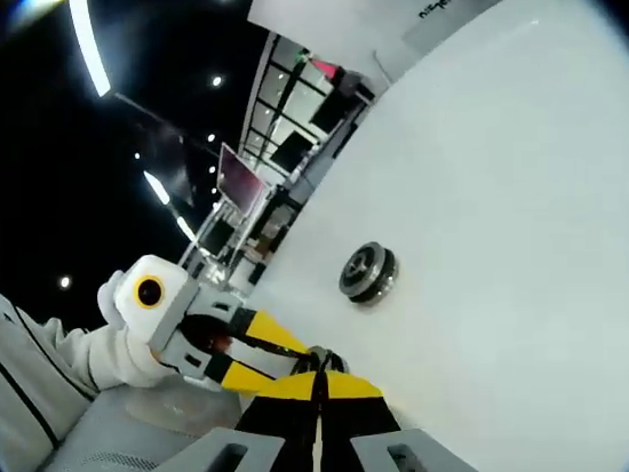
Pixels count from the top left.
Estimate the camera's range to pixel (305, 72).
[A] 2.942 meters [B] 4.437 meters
[A] 2.942 meters
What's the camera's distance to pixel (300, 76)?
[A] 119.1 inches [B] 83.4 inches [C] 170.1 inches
[A] 119.1 inches
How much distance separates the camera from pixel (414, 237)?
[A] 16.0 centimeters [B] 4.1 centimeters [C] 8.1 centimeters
[A] 16.0 centimeters
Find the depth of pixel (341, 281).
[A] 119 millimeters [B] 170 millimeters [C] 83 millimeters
[B] 170 millimeters
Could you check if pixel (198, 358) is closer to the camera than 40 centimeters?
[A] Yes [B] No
[A] Yes
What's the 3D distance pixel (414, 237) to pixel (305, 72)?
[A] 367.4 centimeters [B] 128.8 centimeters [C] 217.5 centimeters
[A] 367.4 centimeters
